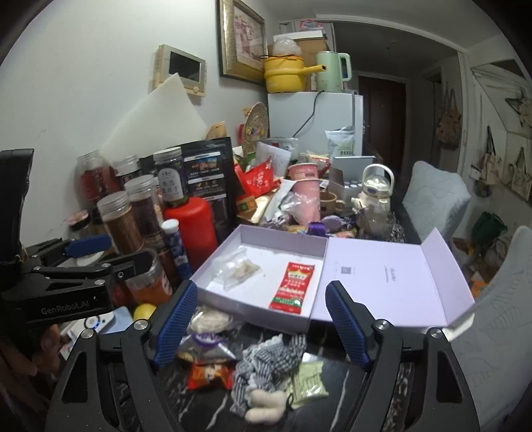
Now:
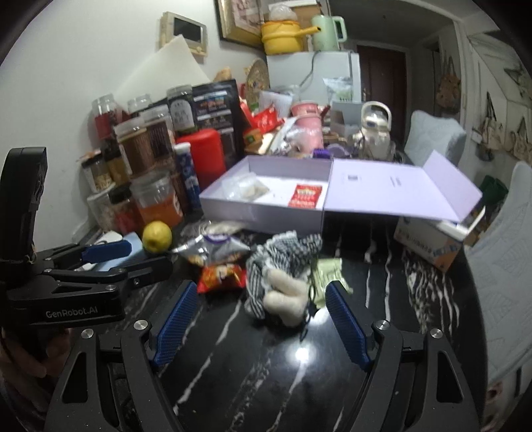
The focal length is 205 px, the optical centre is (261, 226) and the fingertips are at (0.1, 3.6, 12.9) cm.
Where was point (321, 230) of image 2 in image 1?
[306, 332]
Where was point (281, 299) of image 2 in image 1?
[260, 414]
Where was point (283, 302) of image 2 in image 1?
[262, 416]
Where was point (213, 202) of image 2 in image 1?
[202, 291]
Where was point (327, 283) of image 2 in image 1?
[305, 388]
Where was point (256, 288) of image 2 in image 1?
[241, 397]
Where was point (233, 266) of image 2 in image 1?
[220, 367]
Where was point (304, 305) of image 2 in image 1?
[282, 413]
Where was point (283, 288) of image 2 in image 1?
[263, 403]
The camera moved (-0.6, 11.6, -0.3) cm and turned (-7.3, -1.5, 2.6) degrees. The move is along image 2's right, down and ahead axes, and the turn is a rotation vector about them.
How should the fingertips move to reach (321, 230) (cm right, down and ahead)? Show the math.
Match in image 1: (306, 332)
Lens distortion: too large to triangulate
Depth by eye ≈ 30.5 cm
Right of the camera ≈ 9.1 cm
Down from the camera ≈ 0.6 cm
Offset = (right, down, depth) - fingertips = (9.1, 0.6, 30.5) - (0.1, 3.6, 12.9) = (9.0, -3.0, 17.6) cm
Between the fingers? no
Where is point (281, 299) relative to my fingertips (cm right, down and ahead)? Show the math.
Match in image 1: (260, 414)
Lens distortion: too large to triangulate
Depth by eye ≈ 18.3 cm
Right of the camera ≈ 1.9 cm
Down from the camera ≈ 6.8 cm
Offset = (right, down, depth) - fingertips = (1.9, 6.8, 18.3) - (0.1, 3.6, 12.9) = (1.8, 3.2, 5.4) cm
Between the fingers? no
